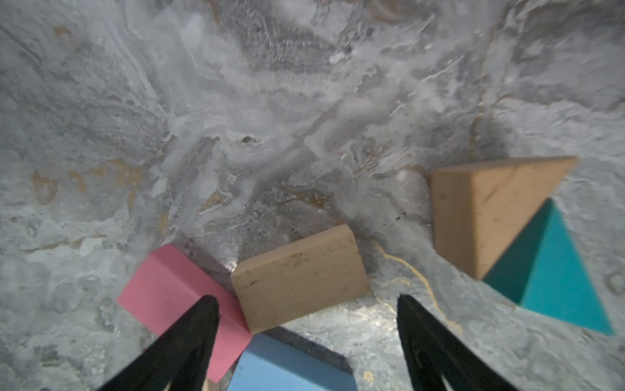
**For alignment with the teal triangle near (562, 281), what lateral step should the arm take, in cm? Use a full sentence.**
The TCP must translate sideways to align with the teal triangle near (562, 281), by 9.9 cm right.

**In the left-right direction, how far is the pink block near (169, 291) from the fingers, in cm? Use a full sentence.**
The lateral move that lines the hand up with the pink block near (169, 291) is 6.4 cm left.

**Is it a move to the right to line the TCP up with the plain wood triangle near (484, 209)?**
yes

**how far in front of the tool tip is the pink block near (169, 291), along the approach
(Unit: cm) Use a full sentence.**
Ignoring sideways offset, the pink block near (169, 291) is ahead of the fingertips along the gripper's pointing direction by 0.7 cm.

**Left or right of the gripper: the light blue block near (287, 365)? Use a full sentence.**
Relative to the end effector, the light blue block near (287, 365) falls on the left.

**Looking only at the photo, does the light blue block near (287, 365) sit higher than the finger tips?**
No.

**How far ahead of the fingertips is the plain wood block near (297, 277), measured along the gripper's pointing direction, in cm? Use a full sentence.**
To be level with the plain wood block near (297, 277), the gripper must still advance 1.0 cm.

